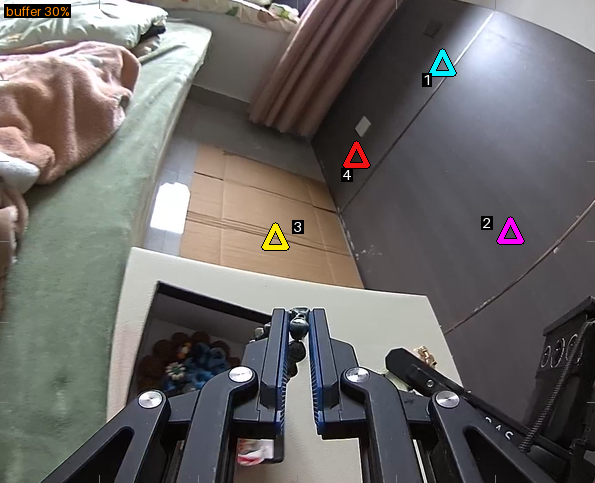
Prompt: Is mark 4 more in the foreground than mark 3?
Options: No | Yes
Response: No

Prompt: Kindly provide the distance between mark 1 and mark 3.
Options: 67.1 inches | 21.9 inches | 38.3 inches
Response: 38.3 inches

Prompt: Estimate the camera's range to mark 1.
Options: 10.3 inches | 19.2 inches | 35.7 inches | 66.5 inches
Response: 35.7 inches

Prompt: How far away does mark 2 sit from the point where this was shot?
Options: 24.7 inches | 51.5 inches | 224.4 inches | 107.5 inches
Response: 24.7 inches

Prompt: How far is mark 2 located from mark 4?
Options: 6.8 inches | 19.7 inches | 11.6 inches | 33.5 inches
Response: 33.5 inches

